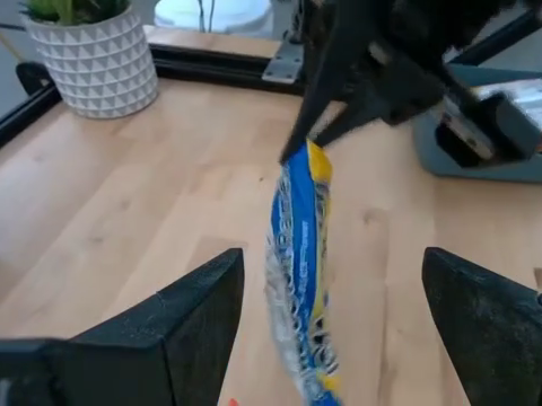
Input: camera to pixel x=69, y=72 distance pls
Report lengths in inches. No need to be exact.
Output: It's 19 in away.
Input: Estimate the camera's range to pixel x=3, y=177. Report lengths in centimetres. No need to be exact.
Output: Maybe 45 cm.
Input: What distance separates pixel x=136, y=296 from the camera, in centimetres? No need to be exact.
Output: Roughly 33 cm.
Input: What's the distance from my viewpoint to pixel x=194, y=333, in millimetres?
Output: The depth is 71 mm.
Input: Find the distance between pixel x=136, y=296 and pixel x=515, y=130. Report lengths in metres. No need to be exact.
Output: ~0.31 m
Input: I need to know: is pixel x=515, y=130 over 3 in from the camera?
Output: Yes
